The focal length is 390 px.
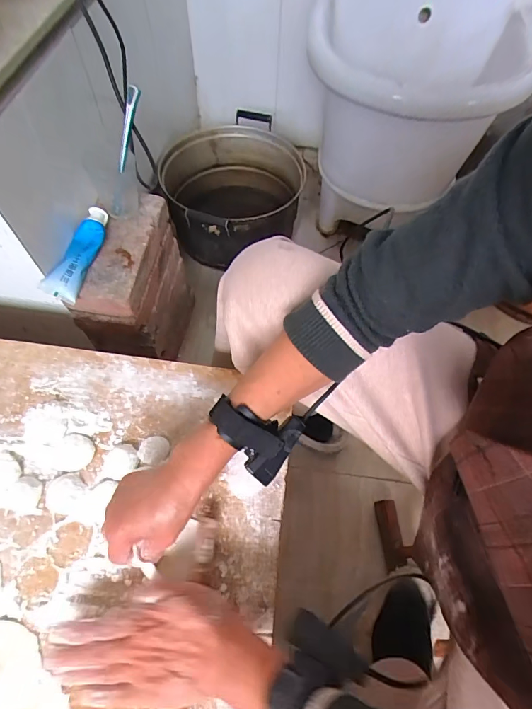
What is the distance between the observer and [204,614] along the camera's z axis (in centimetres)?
34.6

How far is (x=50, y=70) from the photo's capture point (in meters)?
0.572

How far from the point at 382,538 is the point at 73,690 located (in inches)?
20.65

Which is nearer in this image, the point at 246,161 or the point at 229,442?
the point at 229,442

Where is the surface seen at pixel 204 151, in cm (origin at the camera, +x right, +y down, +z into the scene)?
(-16.5, -54.8, 106.6)

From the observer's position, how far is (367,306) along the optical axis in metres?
0.321

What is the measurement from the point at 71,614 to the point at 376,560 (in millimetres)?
503

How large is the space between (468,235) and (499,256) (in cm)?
2.3

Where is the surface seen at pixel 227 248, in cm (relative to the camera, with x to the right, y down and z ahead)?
(-9.3, -25.7, 95.3)

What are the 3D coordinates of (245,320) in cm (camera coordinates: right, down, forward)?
(-2.2, -3.6, 41.8)

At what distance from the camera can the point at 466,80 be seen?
3.175ft

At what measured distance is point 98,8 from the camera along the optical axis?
0.578 m

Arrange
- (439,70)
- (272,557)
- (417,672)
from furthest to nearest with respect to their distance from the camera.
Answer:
(439,70)
(417,672)
(272,557)

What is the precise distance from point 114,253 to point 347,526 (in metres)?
0.630

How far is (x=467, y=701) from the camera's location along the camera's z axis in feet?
1.071

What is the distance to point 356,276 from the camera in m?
0.324

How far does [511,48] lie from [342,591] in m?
1.253

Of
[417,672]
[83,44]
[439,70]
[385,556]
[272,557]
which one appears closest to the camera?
[272,557]

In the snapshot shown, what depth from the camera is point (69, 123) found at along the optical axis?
2.067 feet

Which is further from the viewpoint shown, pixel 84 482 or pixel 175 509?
pixel 84 482

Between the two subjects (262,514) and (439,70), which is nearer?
(262,514)

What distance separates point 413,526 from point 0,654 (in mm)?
622

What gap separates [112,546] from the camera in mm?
353
